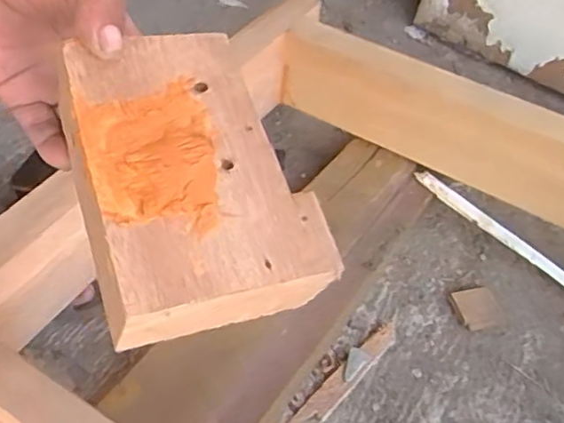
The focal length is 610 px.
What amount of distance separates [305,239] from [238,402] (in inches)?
11.35

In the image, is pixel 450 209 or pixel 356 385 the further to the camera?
pixel 450 209

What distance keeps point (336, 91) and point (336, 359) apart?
330 mm

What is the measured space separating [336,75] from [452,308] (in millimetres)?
309

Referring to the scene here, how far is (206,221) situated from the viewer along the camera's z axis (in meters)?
0.28

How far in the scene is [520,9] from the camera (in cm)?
92.6

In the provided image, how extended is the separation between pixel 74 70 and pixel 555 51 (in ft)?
2.75

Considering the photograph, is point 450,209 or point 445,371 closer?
point 445,371

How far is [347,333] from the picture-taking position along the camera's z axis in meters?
0.66

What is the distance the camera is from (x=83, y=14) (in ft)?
0.98

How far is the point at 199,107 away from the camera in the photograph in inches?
12.27

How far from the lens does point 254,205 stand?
0.970 feet

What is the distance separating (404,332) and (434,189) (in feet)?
0.60

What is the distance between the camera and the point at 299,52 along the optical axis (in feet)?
2.50

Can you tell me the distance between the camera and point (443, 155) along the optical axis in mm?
730

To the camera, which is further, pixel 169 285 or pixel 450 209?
pixel 450 209

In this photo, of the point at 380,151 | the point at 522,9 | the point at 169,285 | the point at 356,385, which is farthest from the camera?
the point at 522,9

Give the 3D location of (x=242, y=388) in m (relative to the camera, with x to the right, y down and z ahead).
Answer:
(-0.036, 0.157, 0.543)

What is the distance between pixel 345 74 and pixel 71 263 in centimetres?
40.7

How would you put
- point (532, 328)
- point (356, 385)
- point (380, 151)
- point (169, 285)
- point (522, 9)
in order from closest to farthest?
point (169, 285)
point (356, 385)
point (532, 328)
point (380, 151)
point (522, 9)

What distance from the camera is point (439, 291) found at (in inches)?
27.87

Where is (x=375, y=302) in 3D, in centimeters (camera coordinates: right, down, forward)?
(10.3, 10.1, 68.8)

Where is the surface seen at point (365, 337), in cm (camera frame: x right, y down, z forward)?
(8.7, 13.2, 64.9)
